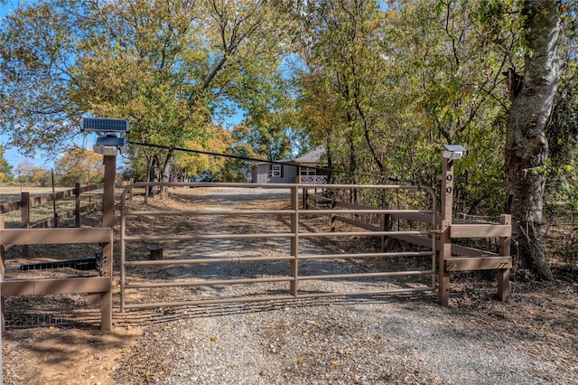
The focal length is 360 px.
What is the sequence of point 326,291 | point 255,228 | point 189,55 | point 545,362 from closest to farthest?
point 545,362
point 326,291
point 255,228
point 189,55

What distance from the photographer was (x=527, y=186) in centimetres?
550

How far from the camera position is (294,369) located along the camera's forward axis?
10.3ft

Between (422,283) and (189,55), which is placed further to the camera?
(189,55)

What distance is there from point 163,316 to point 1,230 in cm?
184

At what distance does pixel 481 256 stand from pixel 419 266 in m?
1.67

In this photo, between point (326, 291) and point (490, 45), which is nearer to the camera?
point (326, 291)

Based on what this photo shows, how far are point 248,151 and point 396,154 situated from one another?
4439cm

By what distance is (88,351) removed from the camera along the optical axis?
11.0 ft

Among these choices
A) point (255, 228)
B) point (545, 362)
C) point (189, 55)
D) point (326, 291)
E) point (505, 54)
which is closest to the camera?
point (545, 362)

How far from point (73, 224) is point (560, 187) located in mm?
11532

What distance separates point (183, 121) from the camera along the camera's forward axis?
13.2 m

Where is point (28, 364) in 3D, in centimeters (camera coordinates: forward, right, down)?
(306, -219, 145)

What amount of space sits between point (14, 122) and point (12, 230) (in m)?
10.9

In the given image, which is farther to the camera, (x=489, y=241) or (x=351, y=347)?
(x=489, y=241)

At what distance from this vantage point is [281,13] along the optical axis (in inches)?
407

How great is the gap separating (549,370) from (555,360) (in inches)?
10.7

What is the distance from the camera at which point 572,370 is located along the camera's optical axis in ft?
10.4

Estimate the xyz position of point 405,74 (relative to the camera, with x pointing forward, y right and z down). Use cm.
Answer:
(824, 265, -267)

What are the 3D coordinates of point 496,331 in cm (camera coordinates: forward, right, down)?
(395, 225, 151)

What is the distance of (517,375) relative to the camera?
306 centimetres

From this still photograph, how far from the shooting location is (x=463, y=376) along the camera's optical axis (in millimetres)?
3043

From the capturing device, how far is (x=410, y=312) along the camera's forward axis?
4465 mm
